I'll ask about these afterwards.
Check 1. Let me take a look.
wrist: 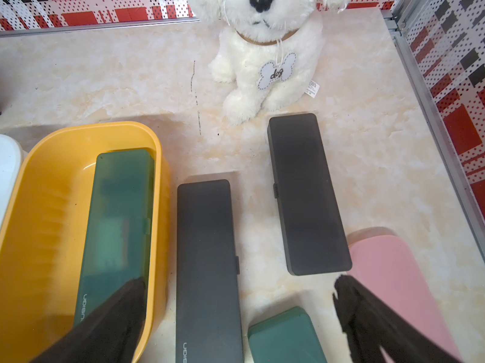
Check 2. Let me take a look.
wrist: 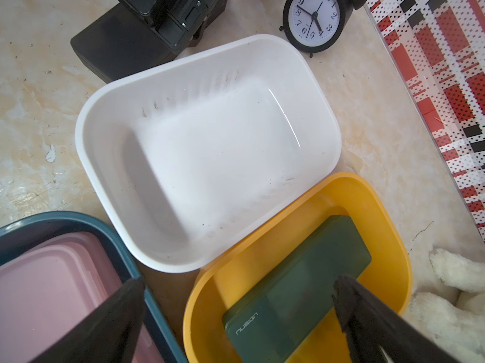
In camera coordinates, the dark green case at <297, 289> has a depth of 23.5 cm.
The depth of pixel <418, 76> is 42.0 cm.
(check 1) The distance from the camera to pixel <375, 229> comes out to 26.9 cm.
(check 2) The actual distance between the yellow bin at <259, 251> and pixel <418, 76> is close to 47.1 cm.
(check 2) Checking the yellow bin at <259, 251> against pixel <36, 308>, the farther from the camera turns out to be the yellow bin at <259, 251>.
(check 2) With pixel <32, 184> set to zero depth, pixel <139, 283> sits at -9.8 cm.
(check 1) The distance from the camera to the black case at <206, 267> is 23.1 cm.
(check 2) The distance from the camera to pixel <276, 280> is 22.9 cm.
